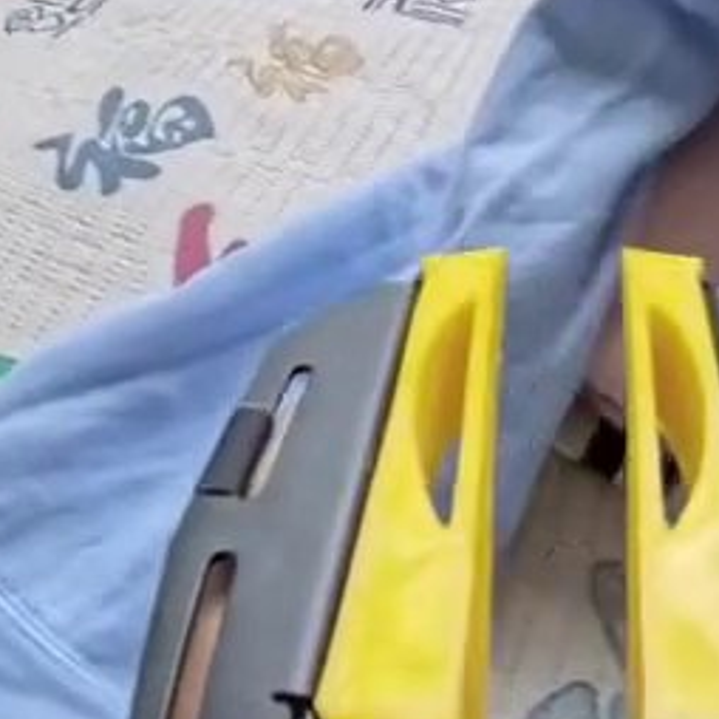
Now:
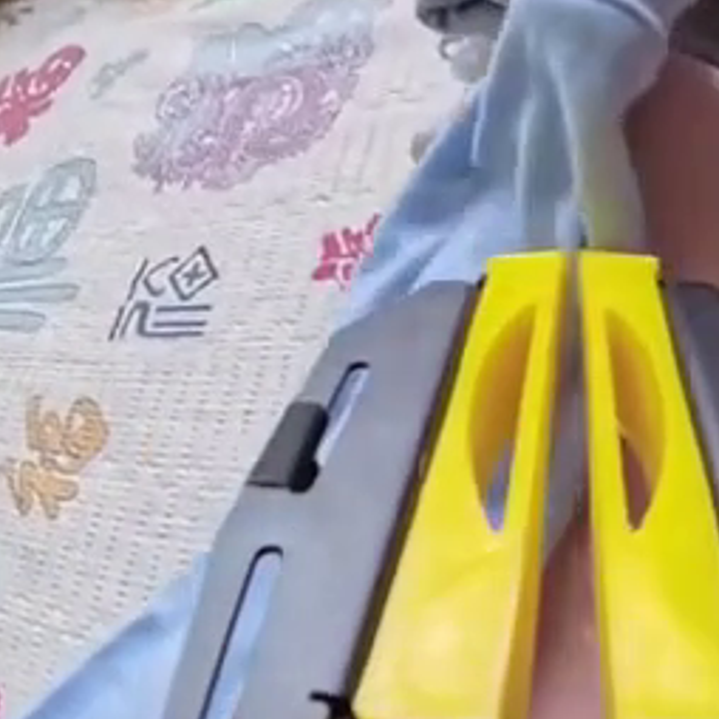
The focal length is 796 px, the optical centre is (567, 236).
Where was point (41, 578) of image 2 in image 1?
[281, 139]
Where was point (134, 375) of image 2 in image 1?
[392, 34]
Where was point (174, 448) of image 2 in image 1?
[432, 85]
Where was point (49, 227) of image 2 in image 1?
out of view
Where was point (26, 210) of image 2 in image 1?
out of view
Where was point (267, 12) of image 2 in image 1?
out of view
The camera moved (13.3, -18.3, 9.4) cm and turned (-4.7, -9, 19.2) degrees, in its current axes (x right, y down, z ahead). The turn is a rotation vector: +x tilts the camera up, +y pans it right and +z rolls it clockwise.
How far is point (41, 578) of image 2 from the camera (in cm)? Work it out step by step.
Match in image 1: (281, 139)
Lens distortion: too large to triangulate
Depth by eye ≈ 27.7 cm
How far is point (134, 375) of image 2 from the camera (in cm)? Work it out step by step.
Match in image 1: (392, 34)
Lens distortion: too large to triangulate
Depth by eye ≈ 33.5 cm
